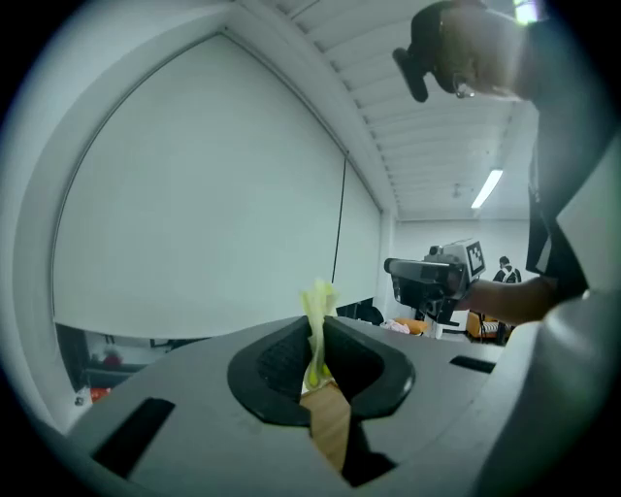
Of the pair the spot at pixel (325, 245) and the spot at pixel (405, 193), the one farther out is the spot at pixel (405, 193).
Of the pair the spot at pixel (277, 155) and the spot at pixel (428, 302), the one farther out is the spot at pixel (277, 155).
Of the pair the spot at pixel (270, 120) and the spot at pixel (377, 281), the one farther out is the spot at pixel (377, 281).
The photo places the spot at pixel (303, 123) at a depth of 101.0 cm.
